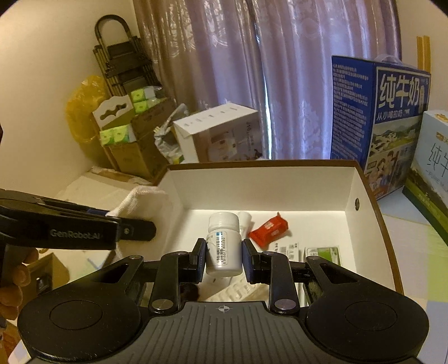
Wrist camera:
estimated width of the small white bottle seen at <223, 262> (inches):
0.9
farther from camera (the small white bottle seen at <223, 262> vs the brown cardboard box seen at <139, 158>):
brown cardboard box
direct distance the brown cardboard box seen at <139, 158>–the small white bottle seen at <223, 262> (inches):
42.5
